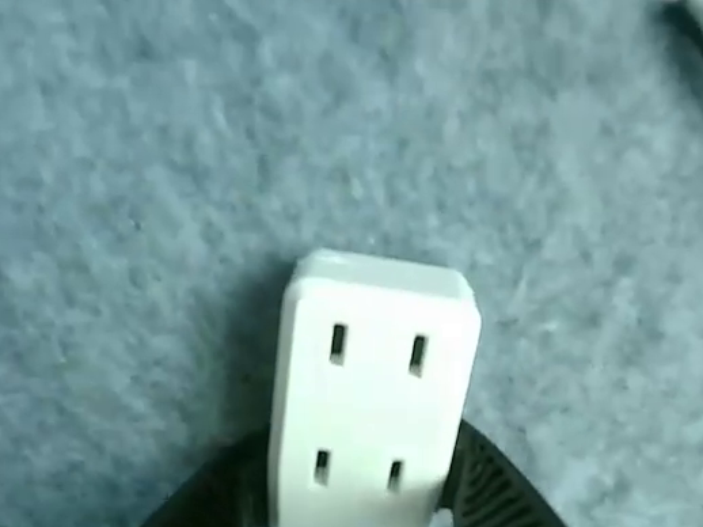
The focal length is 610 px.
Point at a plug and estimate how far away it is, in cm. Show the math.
Location: (379, 334)
Opposite edges: (273, 397), (459, 425)
Apparent size = sqrt((459 - 273)**2 + (425 - 397)**2) = 188 px
Actual size ~ 2.9 cm
Depth = focal length * actual size / apparent size = 610 * 2.9 / 188 = 9.4 cm
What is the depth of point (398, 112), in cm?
9.1
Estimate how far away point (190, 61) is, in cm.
8.7
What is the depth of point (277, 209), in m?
0.10
